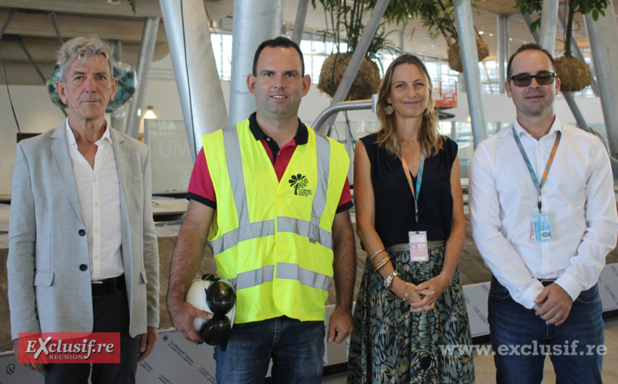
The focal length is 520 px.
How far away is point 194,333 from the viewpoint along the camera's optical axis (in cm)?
181

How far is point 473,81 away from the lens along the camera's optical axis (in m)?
6.53

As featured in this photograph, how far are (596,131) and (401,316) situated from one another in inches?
186

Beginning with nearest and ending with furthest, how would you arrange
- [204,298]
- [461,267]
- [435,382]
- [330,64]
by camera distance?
[204,298], [435,382], [461,267], [330,64]

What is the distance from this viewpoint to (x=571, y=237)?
220 centimetres

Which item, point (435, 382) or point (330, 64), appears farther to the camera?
point (330, 64)

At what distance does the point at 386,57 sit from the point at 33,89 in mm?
13814

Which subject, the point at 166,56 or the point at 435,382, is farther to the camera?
the point at 166,56

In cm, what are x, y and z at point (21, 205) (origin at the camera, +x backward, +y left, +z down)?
(-192, 105, 5)

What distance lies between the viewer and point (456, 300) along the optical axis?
2227 millimetres

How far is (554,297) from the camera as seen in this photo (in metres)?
2.09

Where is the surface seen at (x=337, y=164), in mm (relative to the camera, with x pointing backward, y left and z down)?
(-2064, -111, -110)

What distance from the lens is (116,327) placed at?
205 centimetres

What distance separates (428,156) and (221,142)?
912 millimetres

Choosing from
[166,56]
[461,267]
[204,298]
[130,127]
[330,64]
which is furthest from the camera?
[166,56]

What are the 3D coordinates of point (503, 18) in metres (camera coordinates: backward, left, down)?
(-20.03, -7.43, -6.62)

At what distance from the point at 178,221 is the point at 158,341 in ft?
6.59

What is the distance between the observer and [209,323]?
1.77 m

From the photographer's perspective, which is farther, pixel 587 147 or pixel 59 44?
pixel 59 44

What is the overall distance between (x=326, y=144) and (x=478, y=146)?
793 millimetres

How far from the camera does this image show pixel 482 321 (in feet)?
14.0

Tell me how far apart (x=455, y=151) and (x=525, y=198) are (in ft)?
1.17

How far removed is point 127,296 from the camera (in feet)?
6.83
